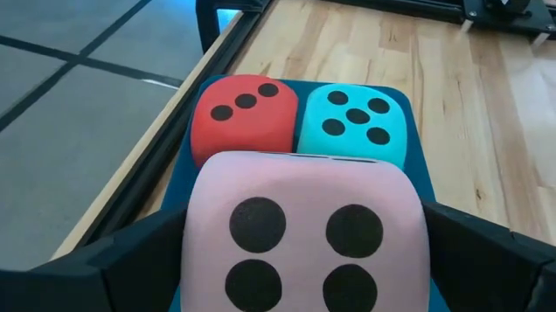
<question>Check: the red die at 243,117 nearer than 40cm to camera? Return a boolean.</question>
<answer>true</answer>
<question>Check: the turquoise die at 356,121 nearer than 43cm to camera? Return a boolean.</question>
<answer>true</answer>
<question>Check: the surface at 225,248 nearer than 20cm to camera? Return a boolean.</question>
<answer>true</answer>
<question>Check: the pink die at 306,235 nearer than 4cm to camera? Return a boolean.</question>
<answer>false</answer>
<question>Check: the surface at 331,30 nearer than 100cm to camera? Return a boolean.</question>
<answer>true</answer>
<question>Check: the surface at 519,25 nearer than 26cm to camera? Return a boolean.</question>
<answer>false</answer>
